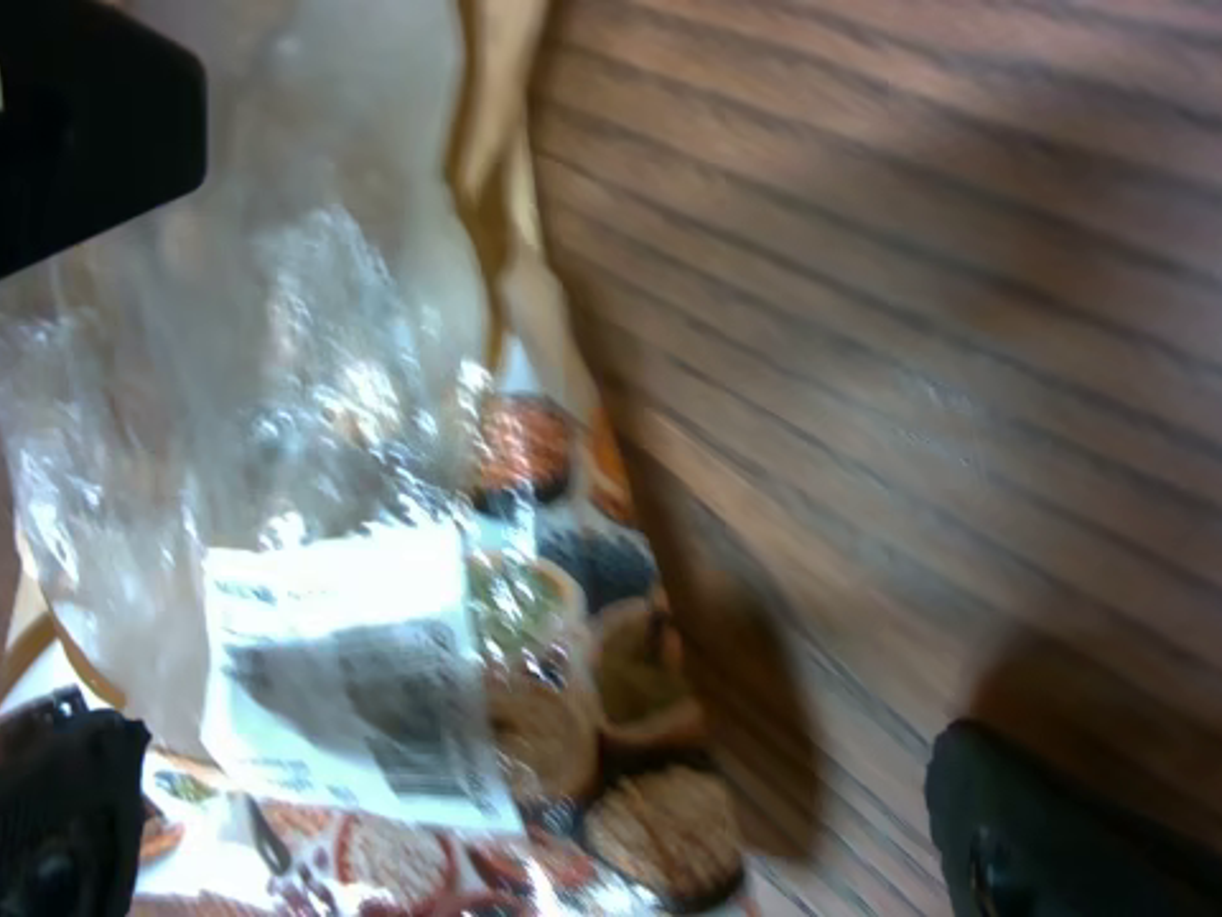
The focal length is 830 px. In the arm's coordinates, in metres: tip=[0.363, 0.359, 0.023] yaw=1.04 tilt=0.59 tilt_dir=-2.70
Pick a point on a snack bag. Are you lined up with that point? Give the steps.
Snack bag: at (339, 582)
Where the gripper would land: (553, 758)
Gap right in the image: about -0.028 m
Gap up in the image: about 0.017 m
Image right, in the arm's axes = (cos(yaw), sin(yaw)) = (cos(1.04), sin(1.04)) = (0.506, 0.862)
Image up, in the arm's axes = (-sin(yaw), cos(yaw)) = (-0.862, 0.506)
Move = gap right * image right + gap up * image up = -0.028 * (0.506, 0.862) + 0.017 * (-0.862, 0.506) = (-0.029, -0.016) m
Target = tip + move = (0.363, 0.359) + (-0.029, -0.016) = (0.334, 0.343) m
Length of the move = sqrt((-0.029)^2 + (-0.016)^2) = 0.033 m
Lined up (within 0.02 m)? 0.033 >= 0.02, so no
